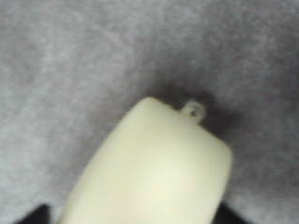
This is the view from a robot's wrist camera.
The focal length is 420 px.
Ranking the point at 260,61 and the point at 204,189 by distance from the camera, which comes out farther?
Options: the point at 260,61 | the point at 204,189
the point at 260,61
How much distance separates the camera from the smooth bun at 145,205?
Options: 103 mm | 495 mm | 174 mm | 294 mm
103 mm
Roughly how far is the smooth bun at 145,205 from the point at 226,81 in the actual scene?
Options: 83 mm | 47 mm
47 mm
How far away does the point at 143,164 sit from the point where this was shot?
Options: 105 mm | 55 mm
105 mm
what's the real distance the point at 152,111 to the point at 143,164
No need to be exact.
16 mm.
